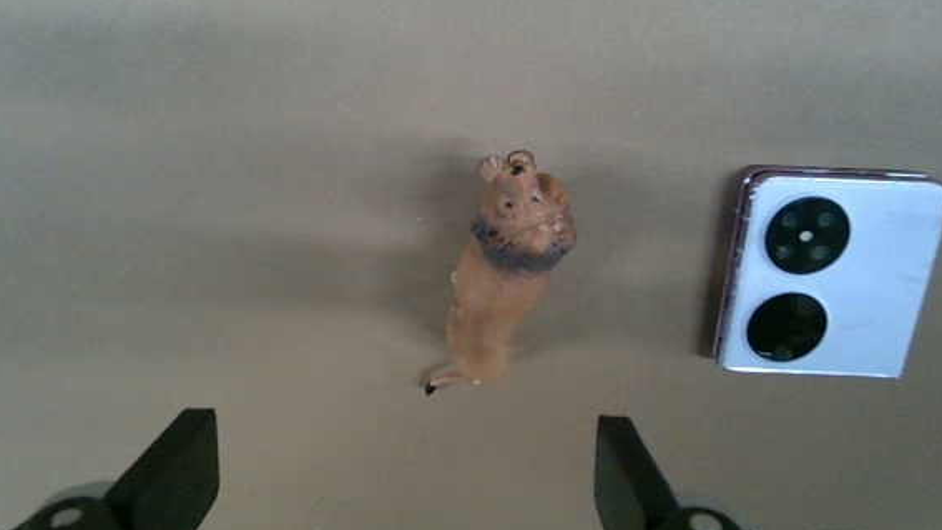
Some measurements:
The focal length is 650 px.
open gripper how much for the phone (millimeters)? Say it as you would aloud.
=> Seventy-six millimetres.
